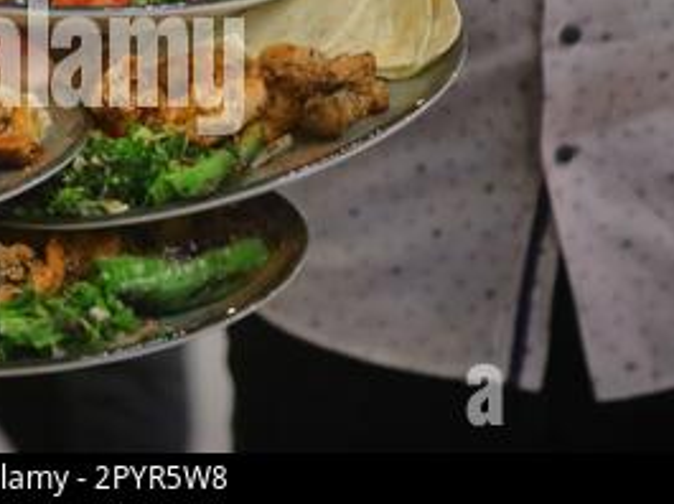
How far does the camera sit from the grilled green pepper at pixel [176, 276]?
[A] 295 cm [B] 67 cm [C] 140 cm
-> C
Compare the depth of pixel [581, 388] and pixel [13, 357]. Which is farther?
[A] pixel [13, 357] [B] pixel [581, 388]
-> B
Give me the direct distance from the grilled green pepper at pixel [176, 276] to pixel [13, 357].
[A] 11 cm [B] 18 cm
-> A
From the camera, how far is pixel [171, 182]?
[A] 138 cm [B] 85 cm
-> A
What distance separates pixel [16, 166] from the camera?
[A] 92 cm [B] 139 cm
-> B
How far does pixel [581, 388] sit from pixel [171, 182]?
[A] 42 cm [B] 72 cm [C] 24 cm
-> A
